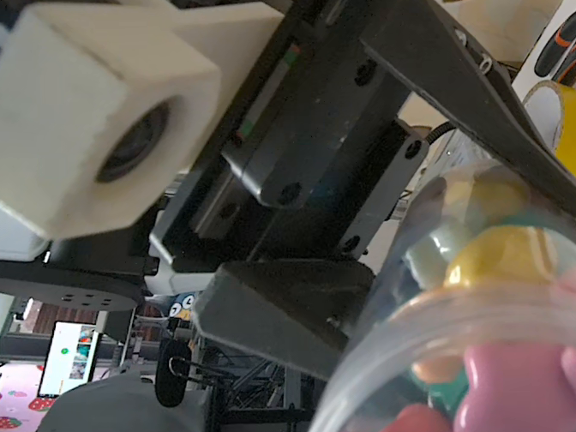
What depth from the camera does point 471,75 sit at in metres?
0.141

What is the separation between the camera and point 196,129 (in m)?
0.121

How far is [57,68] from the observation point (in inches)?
3.85

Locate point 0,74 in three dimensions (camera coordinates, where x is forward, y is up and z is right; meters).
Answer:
(0.101, 0.020, -0.039)

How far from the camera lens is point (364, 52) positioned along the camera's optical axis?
0.160 metres

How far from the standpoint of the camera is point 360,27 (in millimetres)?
156

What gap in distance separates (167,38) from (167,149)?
0.061ft

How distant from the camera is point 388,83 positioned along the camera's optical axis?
0.571 ft

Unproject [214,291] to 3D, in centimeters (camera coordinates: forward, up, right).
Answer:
(17.3, -1.8, -1.7)

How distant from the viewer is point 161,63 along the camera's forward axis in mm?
106

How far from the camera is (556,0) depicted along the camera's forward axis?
640 millimetres

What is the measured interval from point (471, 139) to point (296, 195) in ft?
0.194

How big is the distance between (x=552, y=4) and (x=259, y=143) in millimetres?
614

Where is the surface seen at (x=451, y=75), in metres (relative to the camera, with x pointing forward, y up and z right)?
(0.142, 0.034, 0.041)

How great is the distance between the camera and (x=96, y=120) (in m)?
0.099
